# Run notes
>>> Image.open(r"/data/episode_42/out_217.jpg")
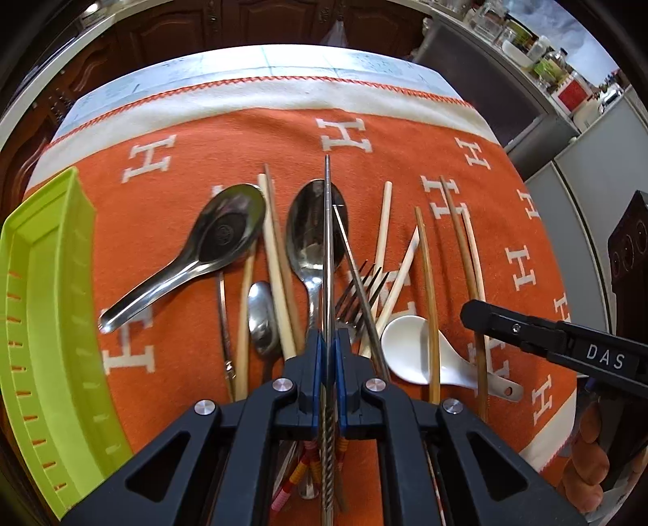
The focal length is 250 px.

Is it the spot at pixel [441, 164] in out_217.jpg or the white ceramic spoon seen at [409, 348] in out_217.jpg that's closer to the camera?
white ceramic spoon seen at [409, 348] in out_217.jpg
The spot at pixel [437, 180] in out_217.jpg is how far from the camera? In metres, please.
0.206
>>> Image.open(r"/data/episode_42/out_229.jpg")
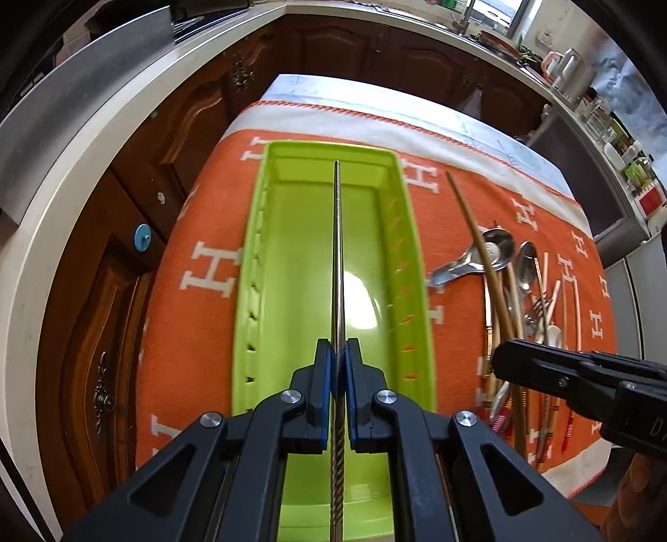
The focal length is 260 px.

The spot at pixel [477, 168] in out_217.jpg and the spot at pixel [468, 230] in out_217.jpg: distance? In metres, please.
0.108
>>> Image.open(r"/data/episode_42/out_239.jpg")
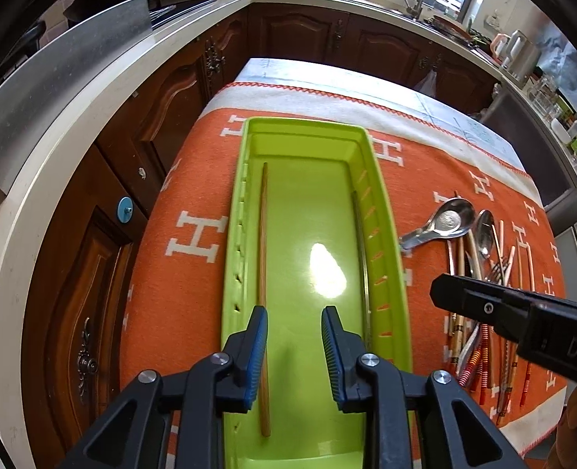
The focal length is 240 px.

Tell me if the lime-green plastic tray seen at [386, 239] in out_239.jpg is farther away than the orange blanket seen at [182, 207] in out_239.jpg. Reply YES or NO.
NO
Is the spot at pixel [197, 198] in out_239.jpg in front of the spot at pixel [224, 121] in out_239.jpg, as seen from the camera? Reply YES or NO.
YES
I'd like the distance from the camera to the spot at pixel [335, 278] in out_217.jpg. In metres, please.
0.157
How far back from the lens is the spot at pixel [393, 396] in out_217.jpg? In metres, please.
0.072
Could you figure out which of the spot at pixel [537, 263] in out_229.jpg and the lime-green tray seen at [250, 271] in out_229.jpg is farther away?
spot at pixel [537, 263] in out_229.jpg
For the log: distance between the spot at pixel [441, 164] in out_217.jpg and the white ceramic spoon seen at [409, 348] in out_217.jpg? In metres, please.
0.185
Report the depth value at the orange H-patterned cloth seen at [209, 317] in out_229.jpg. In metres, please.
0.179
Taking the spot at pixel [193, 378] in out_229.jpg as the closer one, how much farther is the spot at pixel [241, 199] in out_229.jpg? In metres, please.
0.061
